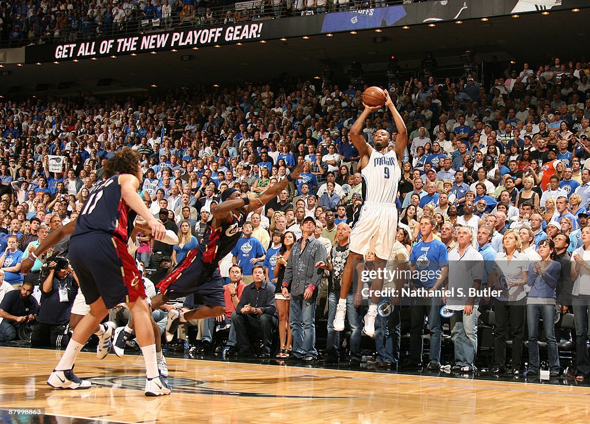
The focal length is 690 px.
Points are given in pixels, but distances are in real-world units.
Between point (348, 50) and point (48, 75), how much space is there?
38.5ft

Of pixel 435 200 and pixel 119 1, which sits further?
pixel 119 1

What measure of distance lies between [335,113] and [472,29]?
4.15m

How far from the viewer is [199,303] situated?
7.75 metres

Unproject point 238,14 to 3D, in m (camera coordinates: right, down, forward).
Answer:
(-1.58, -5.55, 19.39)

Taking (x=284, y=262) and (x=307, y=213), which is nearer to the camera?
(x=284, y=262)

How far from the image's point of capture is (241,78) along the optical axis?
24062 mm

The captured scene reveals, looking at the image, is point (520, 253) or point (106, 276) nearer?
point (106, 276)

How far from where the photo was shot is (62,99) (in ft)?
85.3

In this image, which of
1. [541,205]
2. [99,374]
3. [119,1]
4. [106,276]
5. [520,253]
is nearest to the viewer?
[106,276]

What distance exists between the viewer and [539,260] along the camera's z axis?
8.65m

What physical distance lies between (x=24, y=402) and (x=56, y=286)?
19.4 feet

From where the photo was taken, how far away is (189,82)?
24.9m

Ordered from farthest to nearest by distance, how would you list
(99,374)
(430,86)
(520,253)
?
1. (430,86)
2. (520,253)
3. (99,374)

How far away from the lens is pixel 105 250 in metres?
5.77

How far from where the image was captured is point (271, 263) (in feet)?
37.0

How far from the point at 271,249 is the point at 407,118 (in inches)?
257

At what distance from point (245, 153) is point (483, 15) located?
21.2ft

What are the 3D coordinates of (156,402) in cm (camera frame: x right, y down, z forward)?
(-112, 154, 558)

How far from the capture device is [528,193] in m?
11.3

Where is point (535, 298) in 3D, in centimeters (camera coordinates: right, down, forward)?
(299, 108, 857)

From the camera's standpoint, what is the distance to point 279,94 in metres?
20.9

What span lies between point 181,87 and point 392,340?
1829 centimetres
